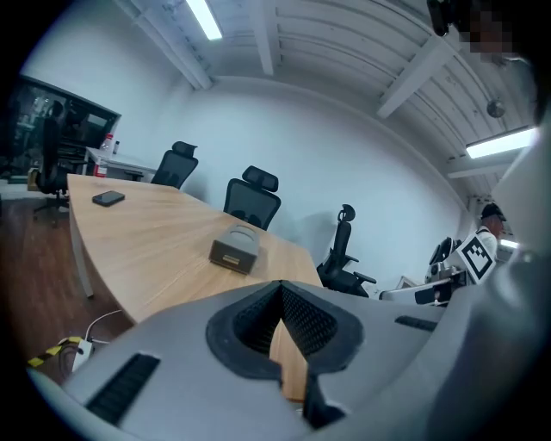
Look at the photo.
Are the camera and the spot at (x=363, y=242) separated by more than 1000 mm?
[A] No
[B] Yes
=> [B]
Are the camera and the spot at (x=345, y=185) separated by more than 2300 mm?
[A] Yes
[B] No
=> [B]
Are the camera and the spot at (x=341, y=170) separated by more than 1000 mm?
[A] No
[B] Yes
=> [B]
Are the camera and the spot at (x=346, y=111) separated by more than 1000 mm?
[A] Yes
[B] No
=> [A]
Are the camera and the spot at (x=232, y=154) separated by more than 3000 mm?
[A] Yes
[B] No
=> [B]
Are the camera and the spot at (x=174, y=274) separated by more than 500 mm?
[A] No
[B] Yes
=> [A]
